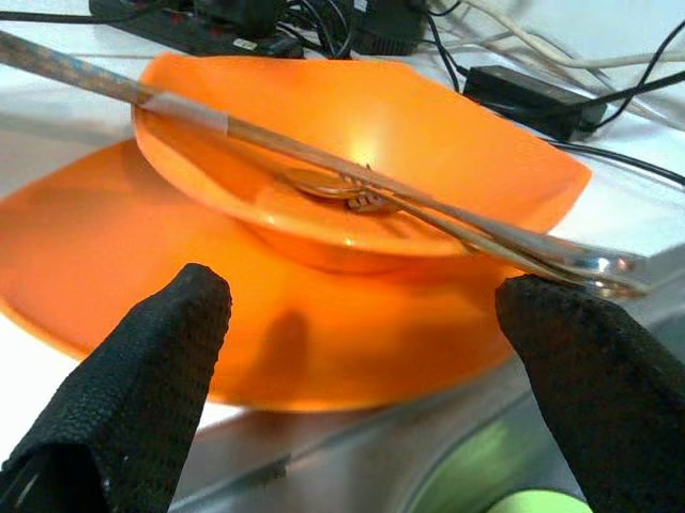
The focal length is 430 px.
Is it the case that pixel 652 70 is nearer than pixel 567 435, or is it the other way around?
pixel 567 435

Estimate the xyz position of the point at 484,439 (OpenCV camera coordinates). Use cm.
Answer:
(5.7, 7.5, 17.0)

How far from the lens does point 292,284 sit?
0.185 meters

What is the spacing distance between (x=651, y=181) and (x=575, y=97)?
0.353 feet

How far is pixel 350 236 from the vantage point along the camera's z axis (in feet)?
0.391

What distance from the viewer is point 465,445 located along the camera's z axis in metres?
0.158

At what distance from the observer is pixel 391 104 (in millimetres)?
263

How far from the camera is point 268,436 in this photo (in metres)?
0.135

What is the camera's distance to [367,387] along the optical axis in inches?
5.60

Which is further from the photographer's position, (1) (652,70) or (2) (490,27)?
(2) (490,27)

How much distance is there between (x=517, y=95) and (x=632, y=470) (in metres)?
0.433

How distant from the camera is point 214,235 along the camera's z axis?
202 mm

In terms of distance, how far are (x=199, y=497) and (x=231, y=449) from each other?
0.049ft

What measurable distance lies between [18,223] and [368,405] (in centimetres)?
14.9

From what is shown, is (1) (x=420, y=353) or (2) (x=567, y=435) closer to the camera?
(2) (x=567, y=435)

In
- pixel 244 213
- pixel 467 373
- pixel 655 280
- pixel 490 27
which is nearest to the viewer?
pixel 244 213

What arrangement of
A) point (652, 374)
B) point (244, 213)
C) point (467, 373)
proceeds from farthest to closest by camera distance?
point (467, 373), point (244, 213), point (652, 374)

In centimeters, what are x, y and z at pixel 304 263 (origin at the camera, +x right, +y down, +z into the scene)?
(-1.7, 0.5, 19.4)

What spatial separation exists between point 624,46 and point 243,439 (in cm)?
48.0

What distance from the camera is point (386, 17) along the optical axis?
52.9 centimetres

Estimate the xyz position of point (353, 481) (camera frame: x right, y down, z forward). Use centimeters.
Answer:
(0.4, 7.1, 13.2)

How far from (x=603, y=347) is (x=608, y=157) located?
1.245 feet

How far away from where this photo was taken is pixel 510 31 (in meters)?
0.483
